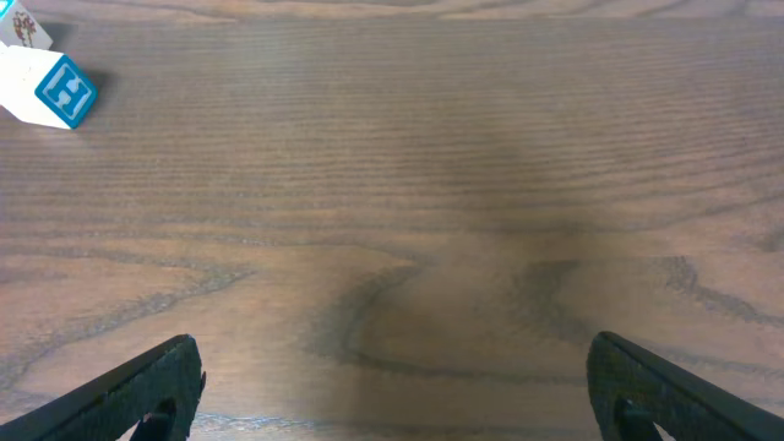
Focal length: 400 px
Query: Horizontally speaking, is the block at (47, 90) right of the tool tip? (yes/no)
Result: No.
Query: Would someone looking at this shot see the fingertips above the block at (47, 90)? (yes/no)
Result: No.
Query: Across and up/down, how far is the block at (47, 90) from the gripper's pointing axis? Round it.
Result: It's 18 centimeters to the left and 5 centimeters up.
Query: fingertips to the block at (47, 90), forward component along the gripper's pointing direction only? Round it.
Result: Close to 14 centimeters.
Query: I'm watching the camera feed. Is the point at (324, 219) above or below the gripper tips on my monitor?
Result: In the image, the point at (324, 219) is above the gripper tips.
